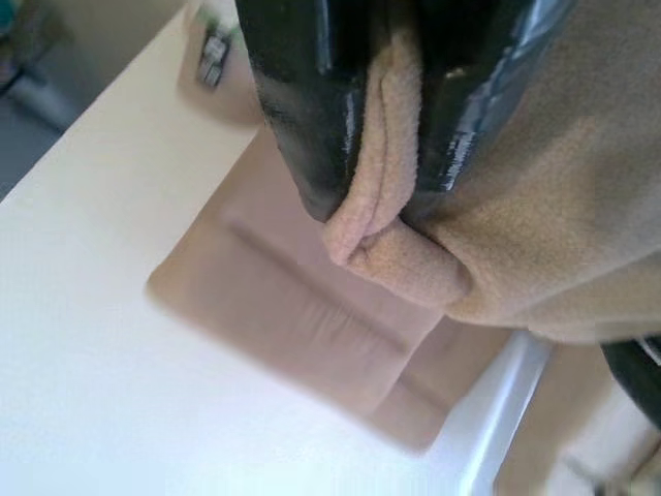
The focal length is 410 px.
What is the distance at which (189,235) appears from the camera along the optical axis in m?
0.885

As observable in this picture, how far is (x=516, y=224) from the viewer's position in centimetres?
9.9

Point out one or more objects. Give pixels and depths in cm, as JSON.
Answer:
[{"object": "pillow", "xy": [507, 257], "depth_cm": 10.0}]

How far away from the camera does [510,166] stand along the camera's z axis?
0.094 metres

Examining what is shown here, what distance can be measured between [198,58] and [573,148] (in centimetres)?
81.7

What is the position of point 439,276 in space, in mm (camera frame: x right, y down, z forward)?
(22, 4, 90)

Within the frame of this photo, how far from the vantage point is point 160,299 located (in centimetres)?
85.1

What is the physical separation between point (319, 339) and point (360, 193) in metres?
0.868

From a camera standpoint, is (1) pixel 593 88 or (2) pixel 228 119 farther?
(2) pixel 228 119

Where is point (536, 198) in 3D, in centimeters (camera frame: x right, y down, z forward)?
(4.7, -1.3, 9.8)

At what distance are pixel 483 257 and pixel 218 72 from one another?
0.779 meters

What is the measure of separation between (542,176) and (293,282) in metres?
0.803

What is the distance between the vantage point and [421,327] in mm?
996

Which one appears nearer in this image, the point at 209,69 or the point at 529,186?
the point at 529,186

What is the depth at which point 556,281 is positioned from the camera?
101 mm

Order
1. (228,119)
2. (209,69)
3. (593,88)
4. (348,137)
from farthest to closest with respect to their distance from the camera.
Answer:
(228,119), (209,69), (593,88), (348,137)

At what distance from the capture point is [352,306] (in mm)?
931

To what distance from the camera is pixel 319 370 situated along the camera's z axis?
0.923 meters
